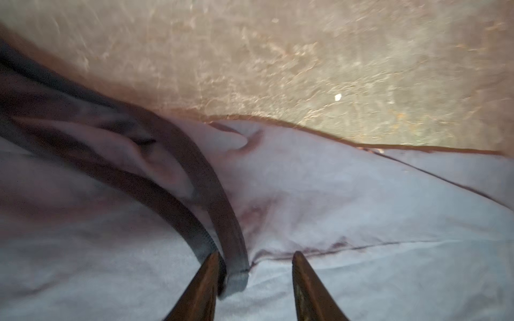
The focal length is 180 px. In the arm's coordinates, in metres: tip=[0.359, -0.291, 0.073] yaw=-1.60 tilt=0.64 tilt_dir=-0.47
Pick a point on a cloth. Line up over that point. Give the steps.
Cloth: at (399, 222)
Where the gripper would land: (231, 232)
Error right in the picture ~ 0.193 m
Error up in the picture ~ -0.006 m (measured in the arm's xy plane; from this camera angle, the point appears above the landing spot)
Picture right, in the arm's axes = (cos(yaw), sin(yaw)) = (cos(-1.60), sin(-1.60)) = (-0.029, -1.000)
Picture up, in the arm's axes = (-sin(yaw), cos(yaw)) = (1.000, -0.029)
Move = error right * picture right + error up * picture up = 0.193 * (-0.029, -1.000) + (-0.006) * (1.000, -0.029) = (-0.012, -0.193) m
Goal = tip + move = (0.359, -0.291) + (-0.012, -0.193) = (0.347, -0.484) m
Length of the move = sqrt((-0.012)**2 + (-0.193)**2) = 0.193 m
Lined up to begin with (within 0.02 m)? 0.193 >= 0.02, so no
